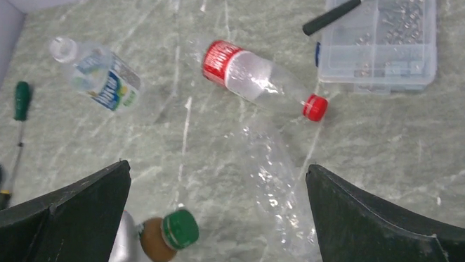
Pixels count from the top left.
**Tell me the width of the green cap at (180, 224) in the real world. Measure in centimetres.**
3.7 cm wide.

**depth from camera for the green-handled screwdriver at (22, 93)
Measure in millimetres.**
I'd estimate 636 mm.

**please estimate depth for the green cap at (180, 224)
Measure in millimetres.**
It's roughly 322 mm from the lens.

